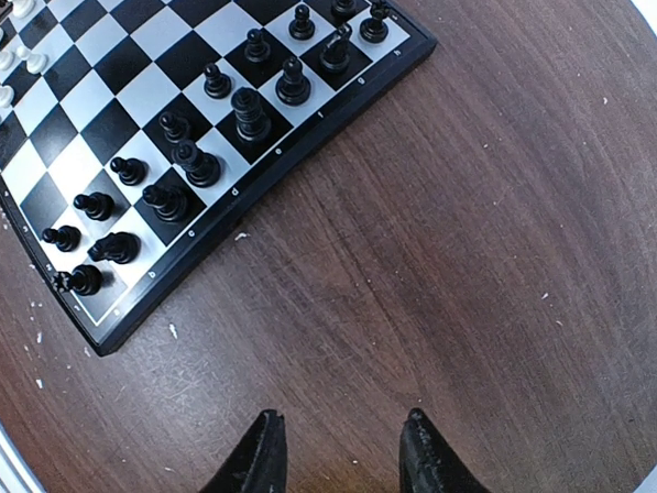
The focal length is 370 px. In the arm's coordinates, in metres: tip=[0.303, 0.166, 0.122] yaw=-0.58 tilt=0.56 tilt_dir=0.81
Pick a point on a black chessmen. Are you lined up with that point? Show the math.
Black chessmen: pixel (254, 124)
Spot straight below the gripper: (320, 351)
Gap right in the picture: about -0.034 m
Gap up in the picture: about 0.118 m
Picture right, in the arm's axes = (cos(yaw), sin(yaw)) = (cos(-0.58), sin(-0.58)) = (0.836, -0.548)
Picture up, in the arm's axes = (-sin(yaw), cos(yaw)) = (0.548, 0.836)
Move = gap right * picture right + gap up * picture up = -0.034 * (0.836, -0.548) + 0.118 * (0.548, 0.836) = (0.036, 0.117) m
Target = tip + move = (0.303, 0.166) + (0.036, 0.117) = (0.339, 0.283) m
Distance to move = sqrt(0.036^2 + 0.117^2) = 0.122 m
Lined up (within 0.02 m)? 0.122 >= 0.02, so no
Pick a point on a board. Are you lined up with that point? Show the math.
Board: pixel (129, 35)
Spot straight below the gripper: (320, 351)
Gap right in the picture: about -0.125 m
Gap up in the picture: about 0.192 m
Picture right, in the arm's axes = (cos(yaw), sin(yaw)) = (cos(-0.58), sin(-0.58)) = (0.836, -0.548)
Picture up, in the arm's axes = (-sin(yaw), cos(yaw)) = (0.548, 0.836)
Move = gap right * picture right + gap up * picture up = -0.125 * (0.836, -0.548) + 0.192 * (0.548, 0.836) = (0.001, 0.229) m
Target = tip + move = (0.303, 0.166) + (0.001, 0.229) = (0.304, 0.395) m
Distance to move = sqrt(0.001^2 + 0.229^2) = 0.229 m
Lined up (within 0.02 m)? 0.229 >= 0.02, so no
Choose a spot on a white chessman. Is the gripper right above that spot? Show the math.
White chessman: pixel (36, 61)
Spot straight below the gripper: (320, 351)
Gap right in the picture: about -0.198 m
Gap up in the picture: about 0.182 m
Picture right, in the arm's axes = (cos(yaw), sin(yaw)) = (cos(-0.58), sin(-0.58)) = (0.836, -0.548)
Picture up, in the arm's axes = (-sin(yaw), cos(yaw)) = (0.548, 0.836)
Move = gap right * picture right + gap up * picture up = -0.198 * (0.836, -0.548) + 0.182 * (0.548, 0.836) = (-0.066, 0.261) m
Target = tip + move = (0.303, 0.166) + (-0.066, 0.261) = (0.237, 0.427) m
Distance to move = sqrt((-0.066)^2 + 0.261^2) = 0.269 m
Lined up (within 0.02 m)? 0.269 >= 0.02, so no
